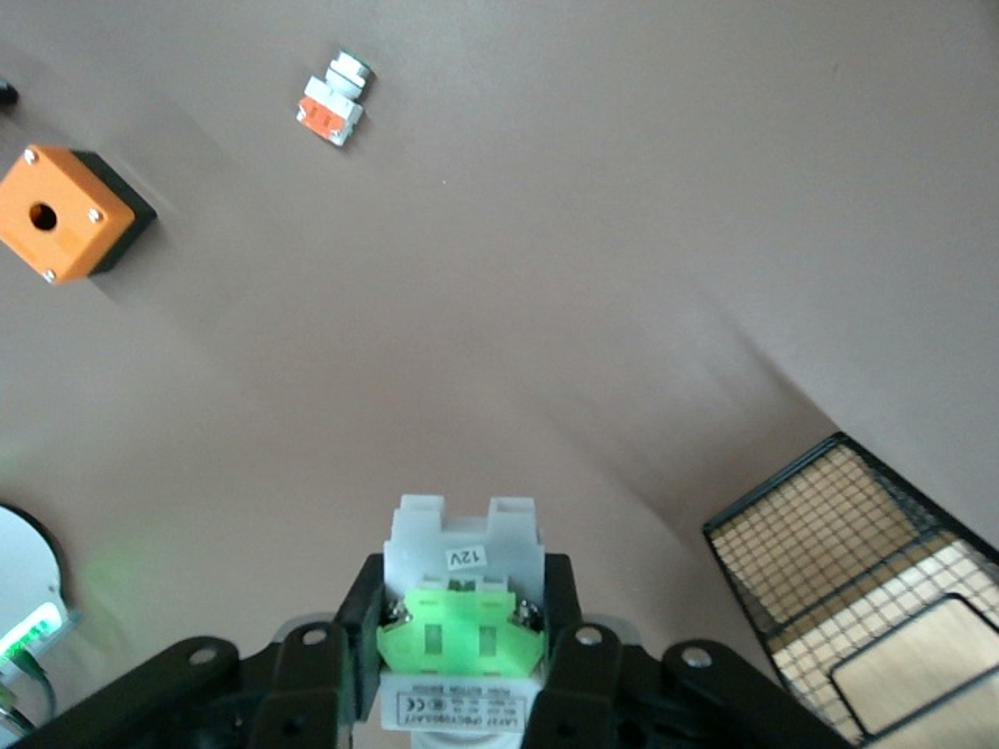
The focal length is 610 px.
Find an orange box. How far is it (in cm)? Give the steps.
Position in the image: (64, 212)
Edge pixels: (22, 258), (106, 164)
Span in pixels = √((106 − 22)² + (258 − 164)²) = 126 px
True span ≈ 9.8 cm
Distance = focal length × true span / span in pixels = 610 × 9.8 / 126 = 47.4 cm
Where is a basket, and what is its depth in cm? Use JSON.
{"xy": [810, 545], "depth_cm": 47.8}
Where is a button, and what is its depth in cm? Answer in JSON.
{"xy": [461, 603], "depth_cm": 13.3}
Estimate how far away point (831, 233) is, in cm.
49.5
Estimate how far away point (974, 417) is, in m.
0.539
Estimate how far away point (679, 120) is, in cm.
47.3
